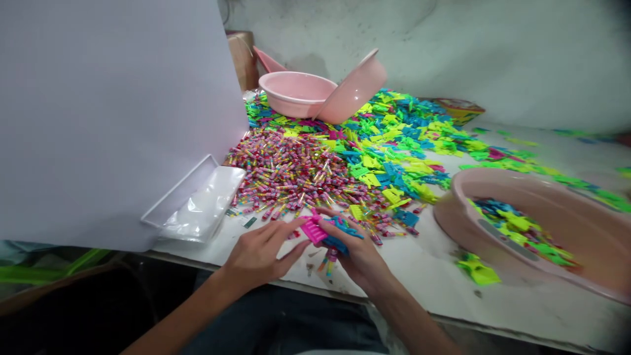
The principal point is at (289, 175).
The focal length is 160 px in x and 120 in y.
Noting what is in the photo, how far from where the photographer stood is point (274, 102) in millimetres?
646

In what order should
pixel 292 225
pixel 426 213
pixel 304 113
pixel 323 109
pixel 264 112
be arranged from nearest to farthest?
pixel 292 225, pixel 426 213, pixel 323 109, pixel 304 113, pixel 264 112

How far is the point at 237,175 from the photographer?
17.22 inches

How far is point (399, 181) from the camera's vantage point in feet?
1.49

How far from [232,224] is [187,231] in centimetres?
9.2

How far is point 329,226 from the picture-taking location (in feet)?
0.79

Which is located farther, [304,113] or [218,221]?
[304,113]

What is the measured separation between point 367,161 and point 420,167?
9.73 inches

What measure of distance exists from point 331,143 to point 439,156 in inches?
19.80

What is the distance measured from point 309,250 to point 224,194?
26.3 centimetres

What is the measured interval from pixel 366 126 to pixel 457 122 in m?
0.60

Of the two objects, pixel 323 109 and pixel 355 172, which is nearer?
pixel 355 172

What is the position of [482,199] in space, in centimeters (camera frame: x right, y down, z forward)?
(58.4, 9.5, 46.9)

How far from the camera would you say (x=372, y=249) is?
0.727ft

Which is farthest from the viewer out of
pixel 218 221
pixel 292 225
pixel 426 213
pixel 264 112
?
pixel 264 112

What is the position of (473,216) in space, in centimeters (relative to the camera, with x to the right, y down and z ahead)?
(35.0, 10.0, 29.4)

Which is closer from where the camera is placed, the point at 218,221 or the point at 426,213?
the point at 218,221

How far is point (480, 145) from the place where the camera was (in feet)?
2.18

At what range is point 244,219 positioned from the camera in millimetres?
379

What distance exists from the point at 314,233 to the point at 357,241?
2.40 inches

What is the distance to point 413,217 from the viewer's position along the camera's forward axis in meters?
0.41

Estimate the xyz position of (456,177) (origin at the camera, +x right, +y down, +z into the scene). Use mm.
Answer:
(400, 4, 370)

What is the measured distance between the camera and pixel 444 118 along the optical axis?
30.05 inches
